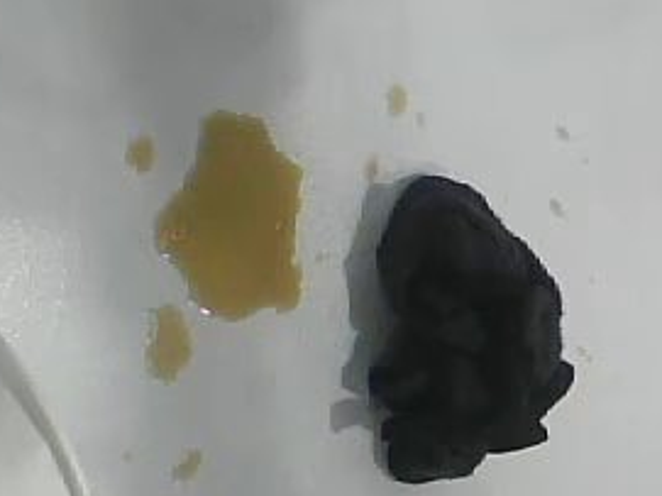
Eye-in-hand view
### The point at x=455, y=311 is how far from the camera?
about 388 mm

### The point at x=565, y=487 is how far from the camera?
about 510 mm

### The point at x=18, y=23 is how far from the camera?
about 291 mm

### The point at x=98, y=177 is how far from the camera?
about 313 mm

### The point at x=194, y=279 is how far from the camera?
about 342 mm

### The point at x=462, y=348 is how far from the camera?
about 390 mm

